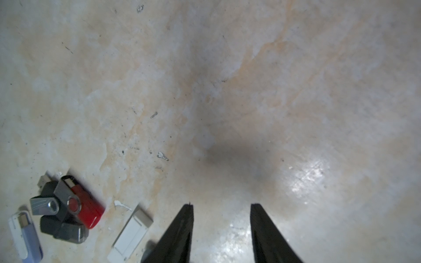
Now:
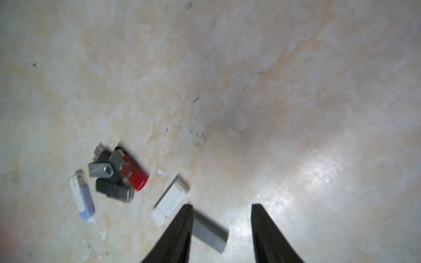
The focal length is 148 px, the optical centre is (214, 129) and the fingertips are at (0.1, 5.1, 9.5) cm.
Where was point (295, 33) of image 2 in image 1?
[258, 35]
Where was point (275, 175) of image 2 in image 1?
[249, 199]
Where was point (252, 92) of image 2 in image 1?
[216, 104]
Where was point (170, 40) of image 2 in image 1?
[121, 48]
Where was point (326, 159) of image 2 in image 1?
[304, 177]
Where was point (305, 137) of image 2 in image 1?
[279, 152]
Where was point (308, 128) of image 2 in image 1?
[281, 142]
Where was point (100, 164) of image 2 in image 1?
[43, 199]
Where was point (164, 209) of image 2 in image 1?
[123, 250]
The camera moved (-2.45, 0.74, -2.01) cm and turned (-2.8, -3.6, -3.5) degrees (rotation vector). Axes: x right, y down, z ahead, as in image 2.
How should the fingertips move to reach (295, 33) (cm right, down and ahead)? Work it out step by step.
In image 1: (258, 35)
Lens distortion: small
Corrected for the turn = (258, 35) rotated by (2.8, 3.6, 3.5) degrees = (276, 26)
Disparity in x = 276 − 295 = -19 px
Pixels from centre = 276 − 214 = 62 px
Depth = (focal length × move right − pixels from centre × move ahead) / disparity = (148 × (-2.45) − 62 × (-2.01)) / (-19) = (-362.6 − (-124.62)) / (-19) = -237.98 / (-19) = 12.5 cm
Right of the camera ≈ 6.8 cm
Down from the camera ≈ -7.6 cm
From the fingertips = (right, down, depth) − fingertips = (6.8, -7.6, 12.5) − (0.1, 5.1, 9.5) = (6.7, -12.7, 3.0) cm
Between the fingers? no
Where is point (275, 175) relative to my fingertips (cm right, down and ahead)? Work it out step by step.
In image 1: (249, 199)
Lens distortion: small
Corrected for the turn = (249, 199) rotated by (2.8, 3.6, 3.5) degrees = (254, 194)
Disparity in x = 254 − 275 = -21 px
Pixels from centre = 254 − 214 = 40 px
Depth = (focal length × move right − pixels from centre × move ahead) / disparity = (148 × (-2.45) − 40 × (-2.01)) / (-21) = (-362.6 − (-80.4)) / (-21) = -282.2 / (-21) = 13.4 cm
Right of the camera ≈ 5.6 cm
Down from the camera ≈ 4.0 cm
From the fingertips = (right, down, depth) − fingertips = (5.6, 4.0, 13.4) − (0.1, 5.1, 9.5) = (5.5, -1.1, 3.9) cm
Between the fingers? no
